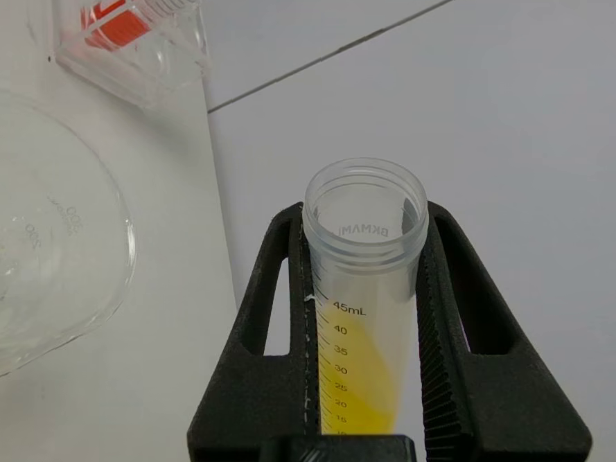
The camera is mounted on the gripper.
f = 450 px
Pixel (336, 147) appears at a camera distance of 40.7 cm.
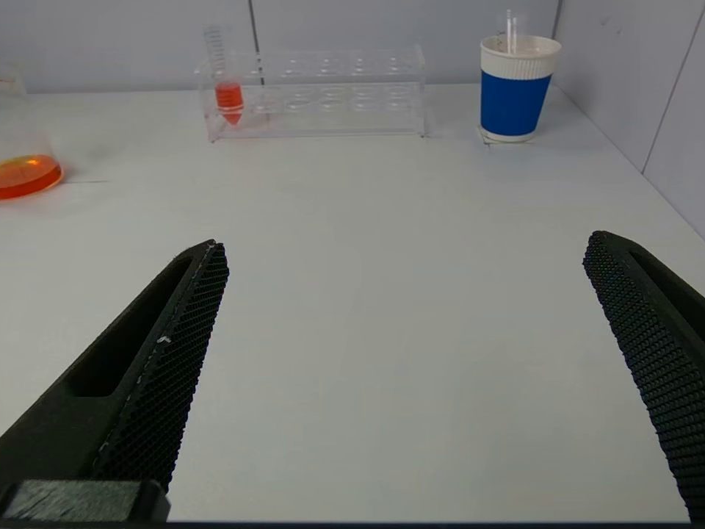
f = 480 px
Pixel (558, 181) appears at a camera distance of 43.4 cm.
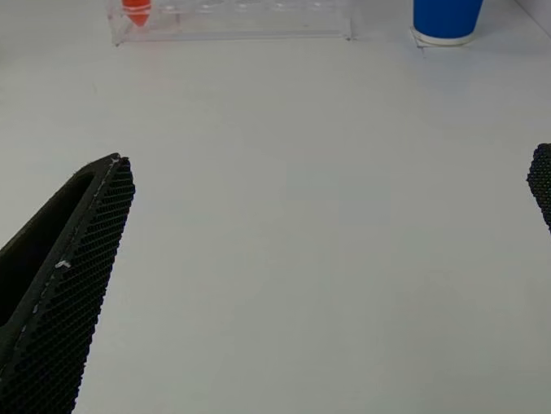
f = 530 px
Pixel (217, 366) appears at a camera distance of 24.7 cm.
